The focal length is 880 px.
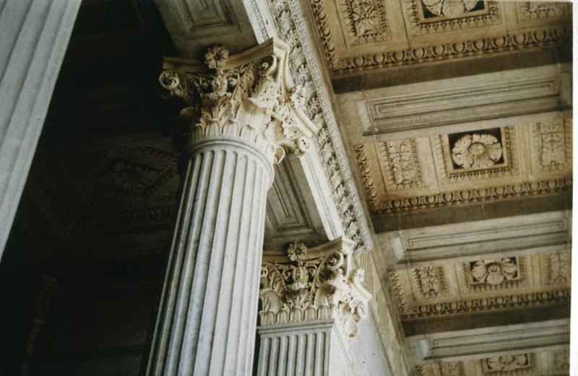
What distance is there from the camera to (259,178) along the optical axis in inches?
241

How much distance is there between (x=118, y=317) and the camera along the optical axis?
34.8ft

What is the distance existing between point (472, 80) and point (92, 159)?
420cm

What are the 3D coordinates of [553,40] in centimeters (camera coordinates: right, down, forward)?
(266, -148, 884)

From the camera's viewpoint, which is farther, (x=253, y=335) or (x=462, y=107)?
(x=462, y=107)

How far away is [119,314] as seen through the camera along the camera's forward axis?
1062 centimetres

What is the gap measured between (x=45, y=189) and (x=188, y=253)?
5.05 meters

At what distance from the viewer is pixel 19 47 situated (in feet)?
11.2

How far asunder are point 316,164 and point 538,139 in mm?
3046

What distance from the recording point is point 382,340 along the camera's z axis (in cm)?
1174

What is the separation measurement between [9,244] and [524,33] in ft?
20.7

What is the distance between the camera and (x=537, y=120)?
9430mm

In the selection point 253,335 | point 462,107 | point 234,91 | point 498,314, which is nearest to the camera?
point 253,335

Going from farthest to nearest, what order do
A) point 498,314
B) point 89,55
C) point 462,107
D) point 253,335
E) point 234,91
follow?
point 498,314 > point 462,107 > point 89,55 > point 234,91 > point 253,335

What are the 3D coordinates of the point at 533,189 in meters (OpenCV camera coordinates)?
(3.02, 0.02, 10.84)

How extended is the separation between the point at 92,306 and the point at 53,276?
1.98ft

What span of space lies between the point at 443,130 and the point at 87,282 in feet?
15.5

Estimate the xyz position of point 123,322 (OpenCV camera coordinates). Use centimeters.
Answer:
(-198, 162, 1055)

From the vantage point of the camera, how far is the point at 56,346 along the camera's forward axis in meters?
10.6

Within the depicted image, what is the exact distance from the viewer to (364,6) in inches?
340

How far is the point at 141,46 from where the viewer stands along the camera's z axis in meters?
7.59

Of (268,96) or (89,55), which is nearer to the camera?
(268,96)
